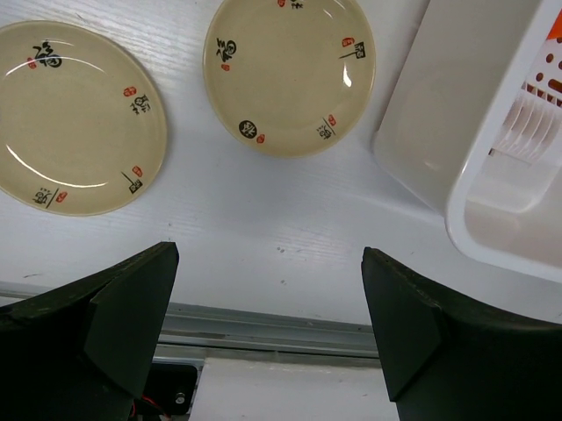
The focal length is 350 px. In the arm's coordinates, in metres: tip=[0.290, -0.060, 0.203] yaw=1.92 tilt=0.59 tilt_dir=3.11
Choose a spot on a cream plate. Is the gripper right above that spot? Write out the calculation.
Cream plate: at (82, 118)
Where the gripper would land: (226, 164)
Error right in the picture ≈ -0.118 m
Error up in the picture ≈ 0.045 m
Picture right, in the arm's axes = (cos(yaw), sin(yaw)) = (cos(1.92), sin(1.92)) = (-0.342, 0.940)
Picture up, in the arm's axes = (-sin(yaw), cos(yaw)) = (-0.940, -0.342)
Move = error right × picture right + error up × picture up = -0.118 × (-0.342, 0.940) + 0.045 × (-0.940, -0.342) = (-0.002, -0.126) m
Target = tip + move = (0.290, -0.060) + (-0.002, -0.126) = (0.288, -0.186) m
Distance to move = √((-0.002)² + (-0.126)²) = 0.126 m
Lined up (within 0.02 m)? 0.126 ≥ 0.02, so no
